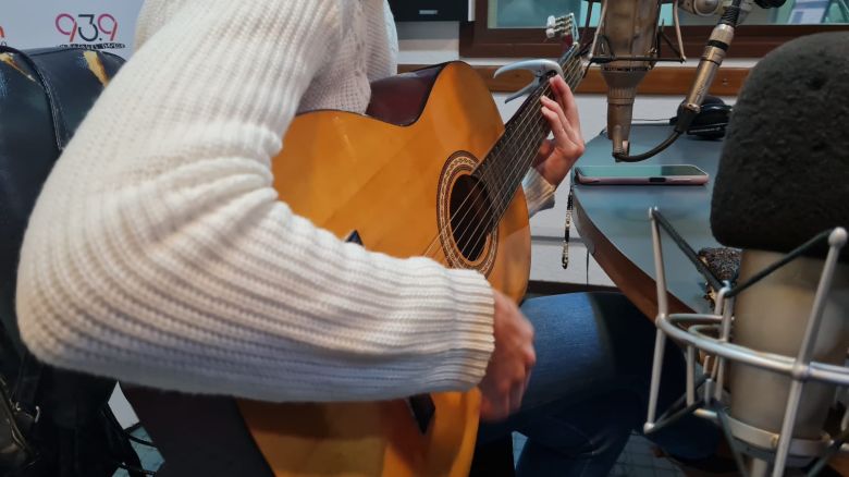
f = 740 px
- What is the range offset of the smartphone on table at pixel (641, 174) behind pixel (132, 194)?
- around 0.444m
- What is the range offset of the guitar bridge at pixel (415, 402) behind pixel (210, 378)?
- around 0.122m
- What is the range offset of pixel (601, 355) behind pixel (820, 52)?
- around 0.404m
- Between the smartphone on table at pixel (641, 174) and the guitar bridge at pixel (415, 402), what's the distance?
- around 0.451m
